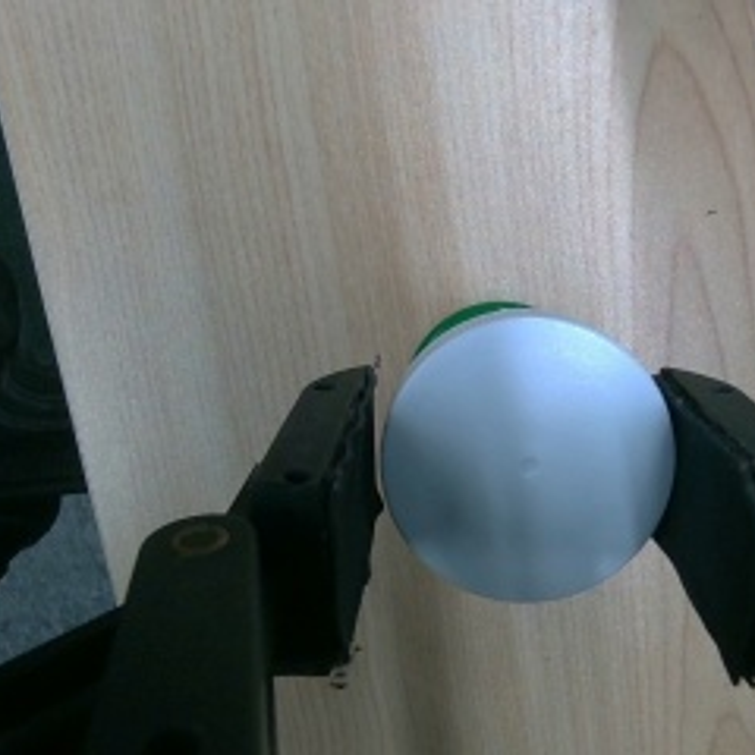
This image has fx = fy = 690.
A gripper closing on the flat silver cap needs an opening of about 4 cm.
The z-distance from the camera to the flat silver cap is 9 cm.
